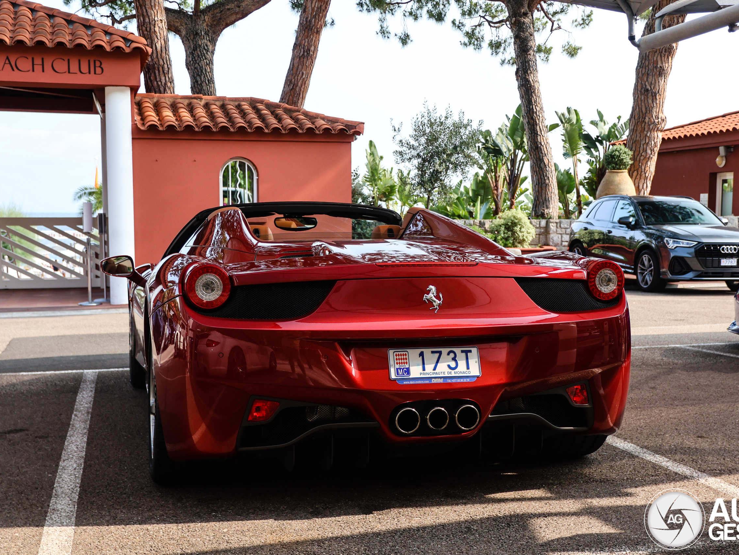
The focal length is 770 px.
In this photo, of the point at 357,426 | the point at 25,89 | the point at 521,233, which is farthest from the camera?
the point at 521,233

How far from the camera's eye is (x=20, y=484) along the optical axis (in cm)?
349

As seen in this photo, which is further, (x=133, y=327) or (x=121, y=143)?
(x=121, y=143)

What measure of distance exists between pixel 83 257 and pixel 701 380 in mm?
12964

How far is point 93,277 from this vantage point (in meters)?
15.3

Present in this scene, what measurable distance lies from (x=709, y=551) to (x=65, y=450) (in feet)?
10.2

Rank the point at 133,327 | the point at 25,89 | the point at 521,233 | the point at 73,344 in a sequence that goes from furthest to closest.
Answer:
the point at 521,233
the point at 25,89
the point at 73,344
the point at 133,327

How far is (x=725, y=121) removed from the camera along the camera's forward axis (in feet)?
82.8

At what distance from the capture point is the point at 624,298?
11.4 ft

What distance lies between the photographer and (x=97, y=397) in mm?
5377

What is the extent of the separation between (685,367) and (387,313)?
13.7 feet

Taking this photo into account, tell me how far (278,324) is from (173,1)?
22613 millimetres

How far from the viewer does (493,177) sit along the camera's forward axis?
3002cm

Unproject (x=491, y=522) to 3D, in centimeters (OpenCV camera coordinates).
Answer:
(47, 94, 293)

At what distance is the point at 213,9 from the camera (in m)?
22.4

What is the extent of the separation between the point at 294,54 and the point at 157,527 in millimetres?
19134

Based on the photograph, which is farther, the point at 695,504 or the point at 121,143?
the point at 121,143

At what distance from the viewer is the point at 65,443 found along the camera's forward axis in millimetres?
4186

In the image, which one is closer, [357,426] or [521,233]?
[357,426]

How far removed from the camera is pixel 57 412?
495cm

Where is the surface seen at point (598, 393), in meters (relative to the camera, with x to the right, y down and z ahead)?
(0.97, 0.49, 3.21)

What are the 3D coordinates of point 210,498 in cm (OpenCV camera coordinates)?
(-67, 93, 325)

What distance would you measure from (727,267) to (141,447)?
11.6 meters
